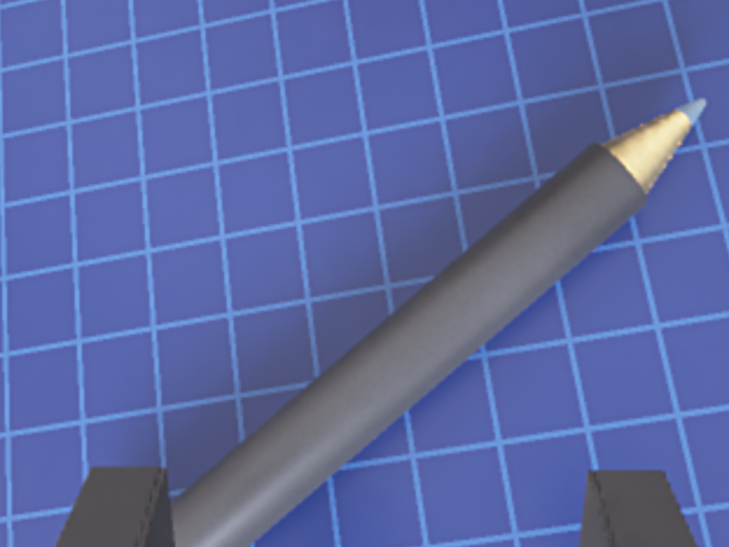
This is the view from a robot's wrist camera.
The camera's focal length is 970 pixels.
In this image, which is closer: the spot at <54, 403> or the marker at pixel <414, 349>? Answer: marker at pixel <414, 349>
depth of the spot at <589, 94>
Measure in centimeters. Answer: 19.4
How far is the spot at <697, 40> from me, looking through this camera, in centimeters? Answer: 19.2
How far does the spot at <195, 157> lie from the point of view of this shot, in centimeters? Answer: 20.8
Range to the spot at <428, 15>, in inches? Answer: 8.0
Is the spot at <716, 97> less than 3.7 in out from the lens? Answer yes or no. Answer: no
